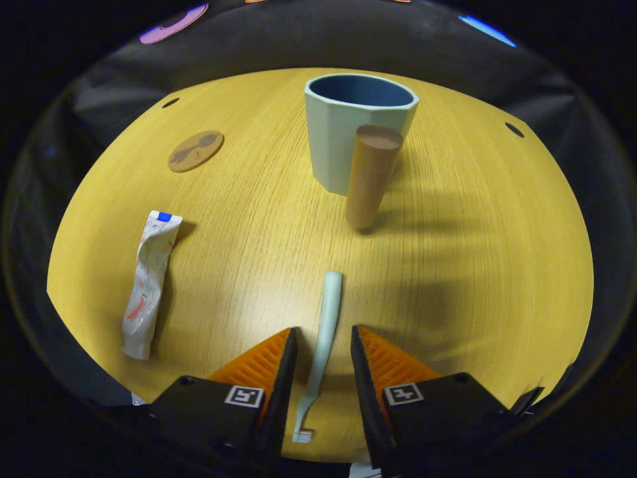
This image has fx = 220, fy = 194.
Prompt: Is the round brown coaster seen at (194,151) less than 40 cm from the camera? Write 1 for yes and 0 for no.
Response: 1

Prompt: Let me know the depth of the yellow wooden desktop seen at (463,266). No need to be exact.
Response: Approx. 16 cm.

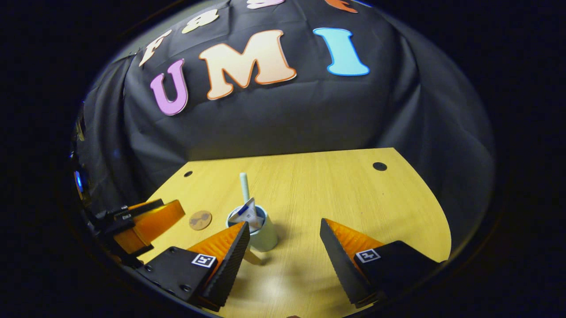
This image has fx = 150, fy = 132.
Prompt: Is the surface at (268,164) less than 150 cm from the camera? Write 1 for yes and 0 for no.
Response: 1

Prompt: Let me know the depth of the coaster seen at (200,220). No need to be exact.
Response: Approx. 35 cm.

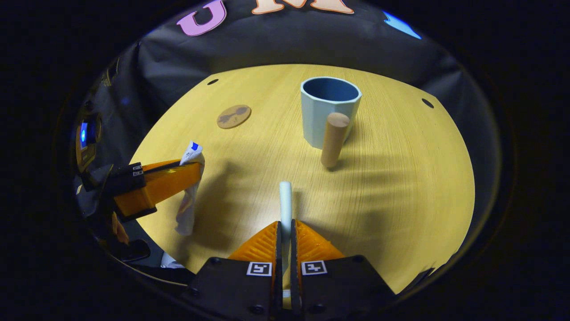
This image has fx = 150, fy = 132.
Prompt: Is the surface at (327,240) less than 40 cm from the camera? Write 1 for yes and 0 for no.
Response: 1

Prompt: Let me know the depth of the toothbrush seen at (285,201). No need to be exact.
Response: Approx. 15 cm.

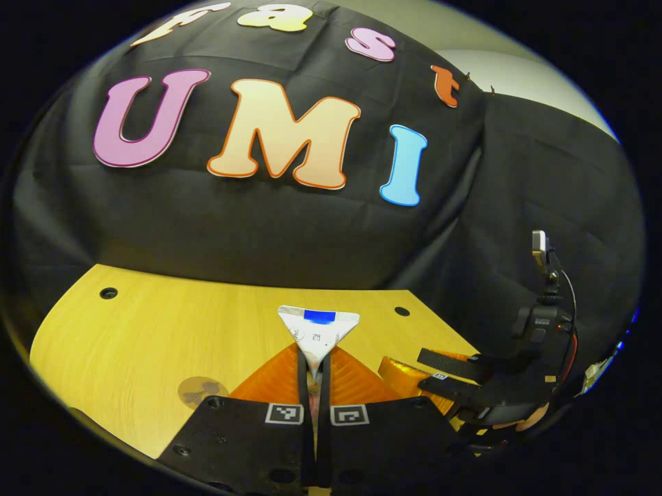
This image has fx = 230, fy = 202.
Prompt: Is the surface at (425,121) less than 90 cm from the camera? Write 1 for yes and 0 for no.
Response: 1

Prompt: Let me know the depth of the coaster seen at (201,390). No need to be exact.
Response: Approx. 24 cm.

